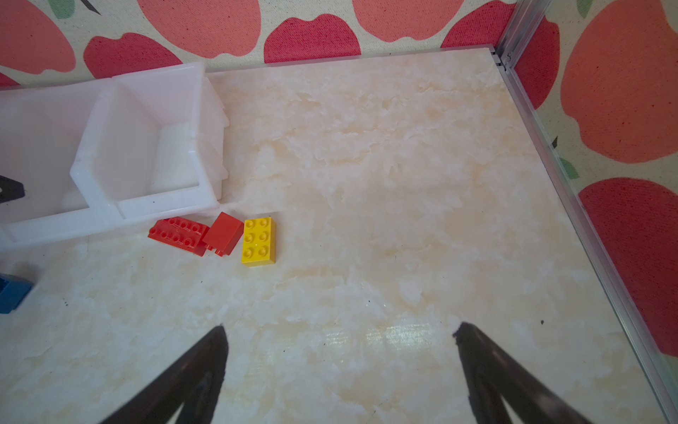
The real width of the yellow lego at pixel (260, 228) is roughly 0.035 m.
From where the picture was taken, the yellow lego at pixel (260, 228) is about 0.276 m away.
